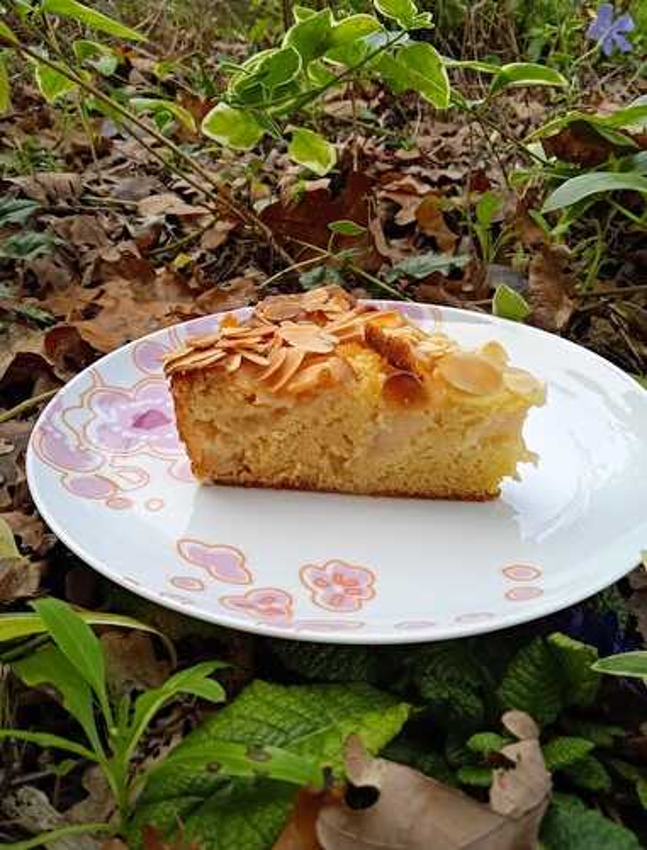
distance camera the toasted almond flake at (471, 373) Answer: 485 mm.
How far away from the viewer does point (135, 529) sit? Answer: 457 mm.
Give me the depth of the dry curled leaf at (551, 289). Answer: 596 mm.
